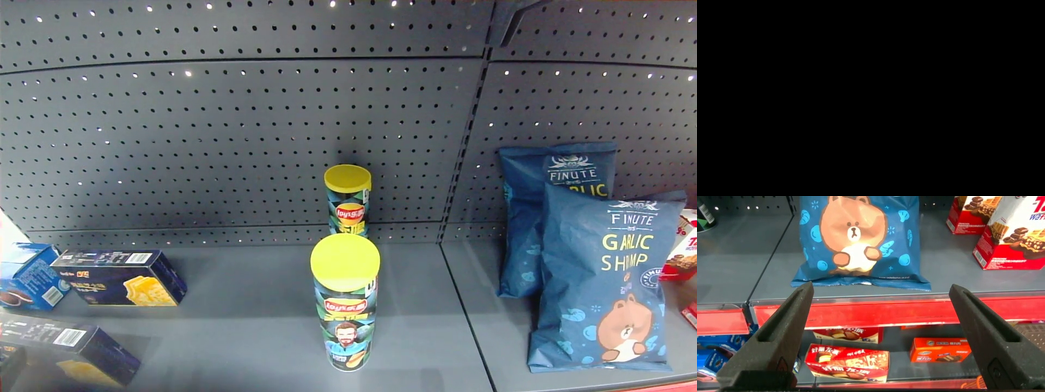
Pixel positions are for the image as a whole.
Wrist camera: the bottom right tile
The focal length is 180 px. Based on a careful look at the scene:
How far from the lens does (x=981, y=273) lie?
11.38 inches

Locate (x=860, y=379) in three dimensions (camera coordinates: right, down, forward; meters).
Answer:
(-0.030, 0.271, 0.560)

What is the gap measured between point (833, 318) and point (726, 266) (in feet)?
0.73

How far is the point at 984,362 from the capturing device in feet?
0.28

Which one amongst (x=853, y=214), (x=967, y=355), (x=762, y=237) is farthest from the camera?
(x=967, y=355)

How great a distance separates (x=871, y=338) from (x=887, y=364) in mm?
144

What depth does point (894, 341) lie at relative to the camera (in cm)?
66.1

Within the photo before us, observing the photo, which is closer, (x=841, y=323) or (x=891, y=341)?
(x=841, y=323)

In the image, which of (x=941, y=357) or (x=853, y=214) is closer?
(x=853, y=214)

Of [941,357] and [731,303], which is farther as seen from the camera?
[941,357]

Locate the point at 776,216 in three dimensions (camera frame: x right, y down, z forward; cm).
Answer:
(-23.3, -19.5, 43.9)

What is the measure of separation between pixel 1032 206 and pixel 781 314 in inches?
12.13

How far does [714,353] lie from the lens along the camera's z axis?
0.51 metres

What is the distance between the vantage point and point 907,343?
2.151ft

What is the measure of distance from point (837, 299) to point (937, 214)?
0.34 meters

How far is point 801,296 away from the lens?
10.1cm

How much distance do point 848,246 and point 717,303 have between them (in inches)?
8.32

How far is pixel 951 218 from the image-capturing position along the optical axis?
0.38m

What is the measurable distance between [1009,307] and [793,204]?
0.50 metres

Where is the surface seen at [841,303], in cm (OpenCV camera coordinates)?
(-4.2, 1.4, 26.4)

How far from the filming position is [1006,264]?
282 mm

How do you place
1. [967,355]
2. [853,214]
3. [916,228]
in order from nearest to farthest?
1. [853,214]
2. [916,228]
3. [967,355]

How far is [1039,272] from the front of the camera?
0.931 feet
